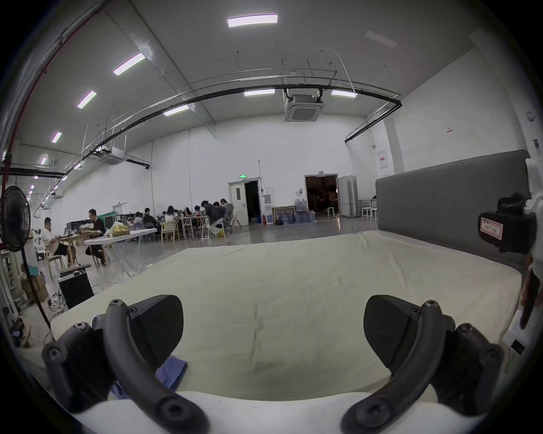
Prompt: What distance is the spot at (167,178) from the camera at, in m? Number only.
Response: 6.91

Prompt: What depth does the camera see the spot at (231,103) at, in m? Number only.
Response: 5.54

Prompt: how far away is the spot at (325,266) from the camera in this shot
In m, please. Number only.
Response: 0.78

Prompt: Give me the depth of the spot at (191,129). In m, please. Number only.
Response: 6.80

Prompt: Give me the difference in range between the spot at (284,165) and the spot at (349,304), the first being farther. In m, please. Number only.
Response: 6.67

